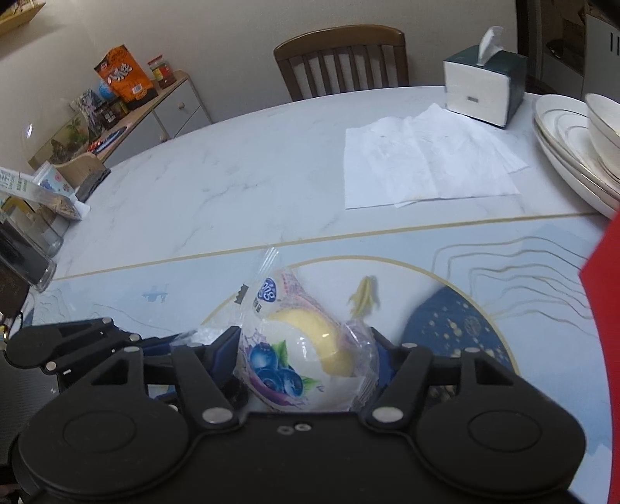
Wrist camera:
Seen from the camera, point (388, 329) lies at a depth of 7 in.
The camera sees point (396, 337) at a depth of 7 in.
From the lens, point (392, 195) is about 9 in away.
When point (108, 183) and point (366, 219) are compared by camera distance, the farther is point (108, 183).
Point (251, 370) and point (396, 337) sit about 4 in from each other.
The z-distance from the camera to point (251, 370) is 5 in.
